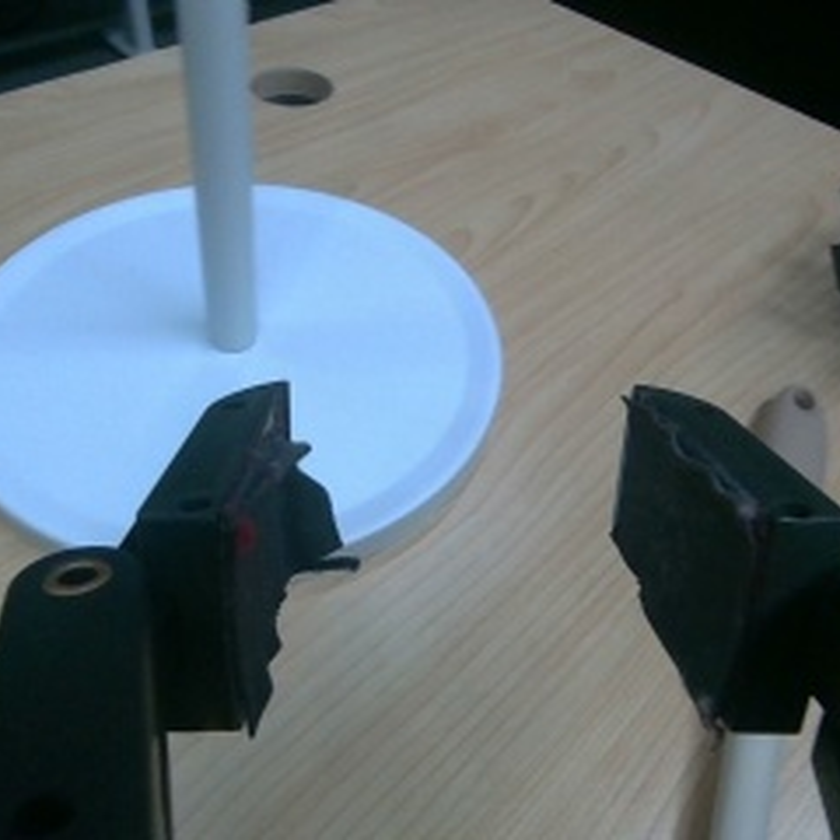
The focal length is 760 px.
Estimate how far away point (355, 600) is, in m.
0.242
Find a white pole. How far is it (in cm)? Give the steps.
Location: (225, 113)
Endpoints: (193, 178), (249, 173)
Size in pixels = √((249 - 193)² + (178 - 173)²) = 56 px
Actual size ≈ 1.8 cm
Distance from the camera = focal length × actual size / size in pixels = 760 × 1.8 / 56 = 24.4 cm
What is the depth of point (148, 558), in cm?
7.5
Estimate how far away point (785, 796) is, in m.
0.213
